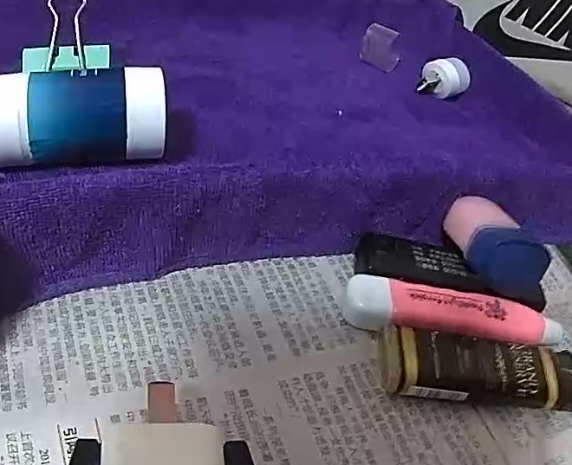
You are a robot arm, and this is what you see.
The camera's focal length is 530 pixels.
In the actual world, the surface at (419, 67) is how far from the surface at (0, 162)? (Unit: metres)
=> Looks like 0.267 m.
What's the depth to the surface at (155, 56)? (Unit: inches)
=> 10.8 in or so.
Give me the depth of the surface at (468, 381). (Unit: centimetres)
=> 15.2 cm, roughly.
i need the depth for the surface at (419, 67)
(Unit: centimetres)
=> I'd estimate 33.7 cm.
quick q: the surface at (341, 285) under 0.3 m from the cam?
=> yes
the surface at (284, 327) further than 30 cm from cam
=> no
